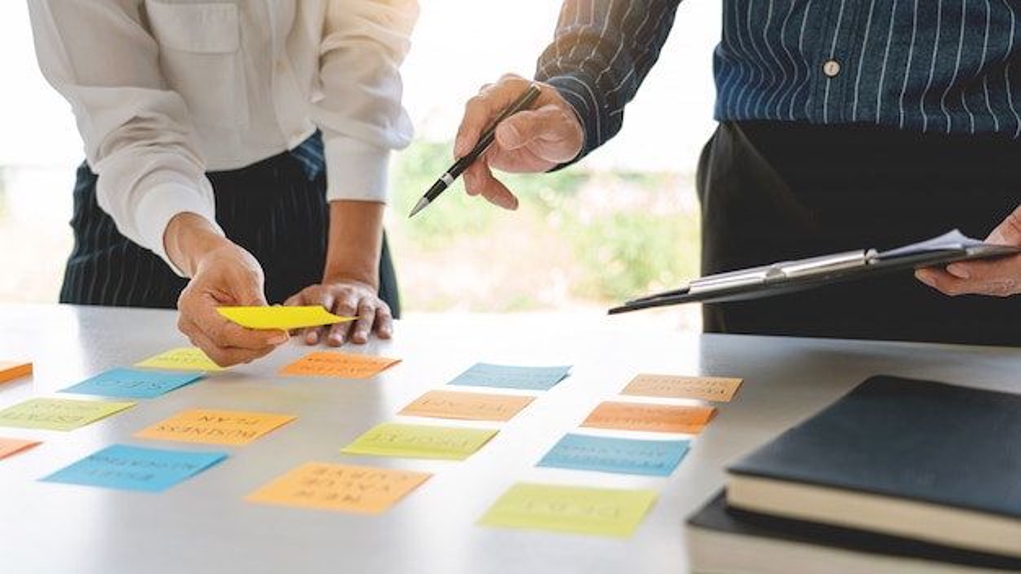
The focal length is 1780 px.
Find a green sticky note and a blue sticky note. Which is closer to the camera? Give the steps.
Green sticky note: at (571, 509), depth: about 81.0 cm
Blue sticky note: at (136, 468), depth: about 89.6 cm
Depths: 81.0 < 89.6
Answer: green sticky note
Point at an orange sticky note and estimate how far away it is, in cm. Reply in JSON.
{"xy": [340, 488], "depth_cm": 85.4}
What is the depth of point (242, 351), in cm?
110.4
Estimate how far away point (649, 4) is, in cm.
125.8
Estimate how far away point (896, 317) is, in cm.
120.0
